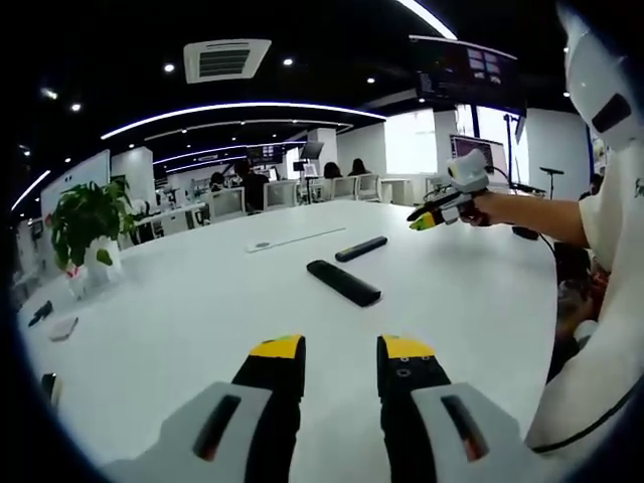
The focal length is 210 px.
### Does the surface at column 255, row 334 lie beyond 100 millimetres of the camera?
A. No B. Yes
B

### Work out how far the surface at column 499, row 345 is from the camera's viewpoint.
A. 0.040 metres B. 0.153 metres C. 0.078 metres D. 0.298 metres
B

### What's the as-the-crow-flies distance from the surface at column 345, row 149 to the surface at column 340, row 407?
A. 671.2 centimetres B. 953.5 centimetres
A

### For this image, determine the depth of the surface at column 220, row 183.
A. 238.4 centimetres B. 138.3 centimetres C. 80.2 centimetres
A

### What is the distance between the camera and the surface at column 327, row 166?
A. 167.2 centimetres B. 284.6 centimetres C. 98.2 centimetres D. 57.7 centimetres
B

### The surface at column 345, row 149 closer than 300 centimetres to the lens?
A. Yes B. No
B

